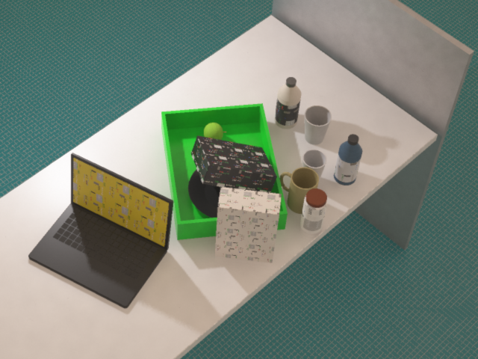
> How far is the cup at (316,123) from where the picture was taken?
2.96 metres
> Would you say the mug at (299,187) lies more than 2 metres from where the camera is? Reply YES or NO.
YES
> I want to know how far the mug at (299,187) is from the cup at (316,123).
0.24 metres
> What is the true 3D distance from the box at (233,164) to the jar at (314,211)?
0.25 metres
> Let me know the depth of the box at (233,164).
2.69 metres
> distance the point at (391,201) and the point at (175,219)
0.98 metres
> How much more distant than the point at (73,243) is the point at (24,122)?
1.09 metres
